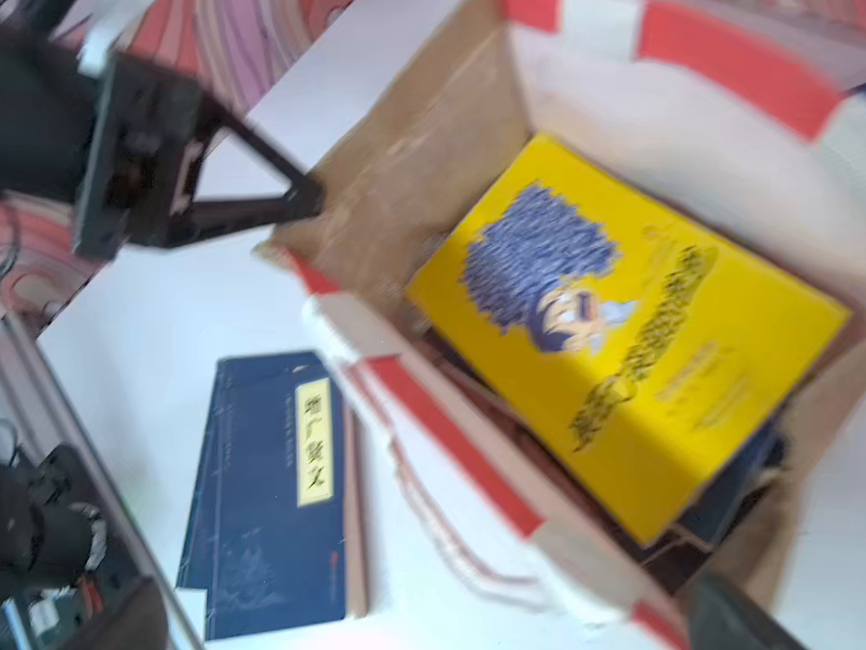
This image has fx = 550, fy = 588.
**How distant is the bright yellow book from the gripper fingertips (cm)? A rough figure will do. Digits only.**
25

